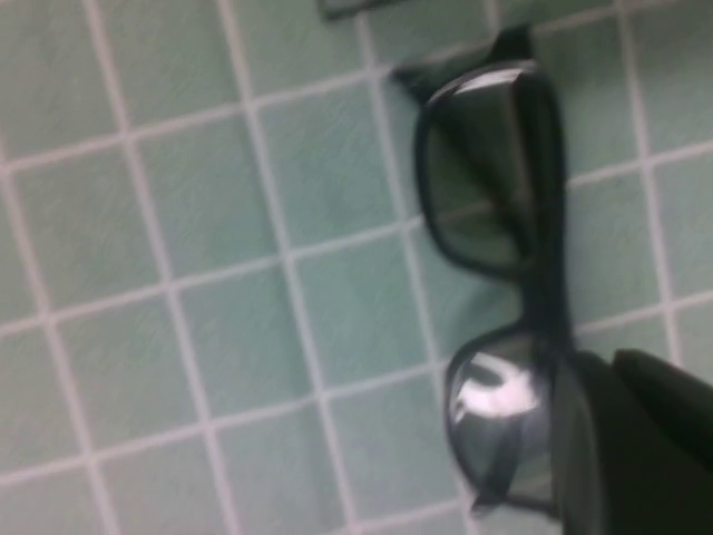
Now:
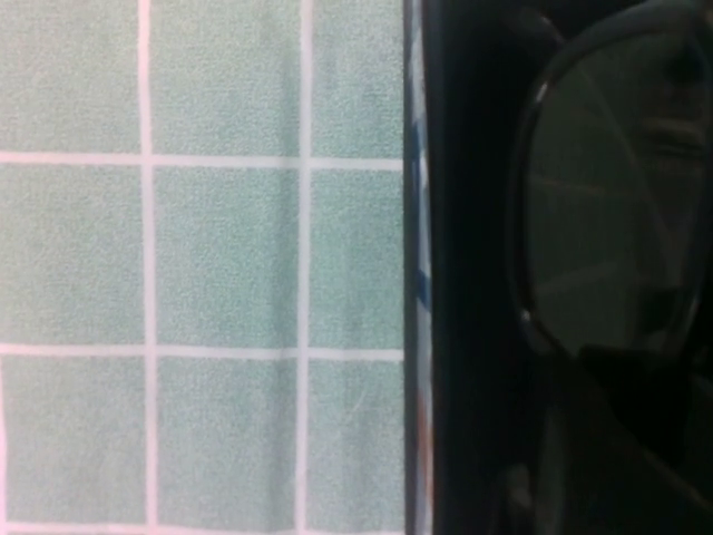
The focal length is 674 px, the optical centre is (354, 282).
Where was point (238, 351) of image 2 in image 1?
out of view
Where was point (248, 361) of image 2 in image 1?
out of view
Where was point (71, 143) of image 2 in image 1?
out of view
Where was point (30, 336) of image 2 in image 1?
out of view
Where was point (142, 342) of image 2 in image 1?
out of view
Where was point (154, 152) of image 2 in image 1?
out of view
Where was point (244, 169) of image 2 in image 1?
out of view
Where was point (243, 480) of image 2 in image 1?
out of view
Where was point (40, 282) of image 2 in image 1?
out of view
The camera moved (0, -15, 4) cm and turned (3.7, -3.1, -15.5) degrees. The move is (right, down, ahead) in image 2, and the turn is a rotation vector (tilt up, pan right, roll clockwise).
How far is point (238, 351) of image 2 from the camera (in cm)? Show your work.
Same point in image 1: out of view, so can't triangulate
Depth ≈ 17.5 cm
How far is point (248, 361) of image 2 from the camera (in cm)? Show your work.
Same point in image 1: out of view, so can't triangulate
Depth ≈ 17.5 cm
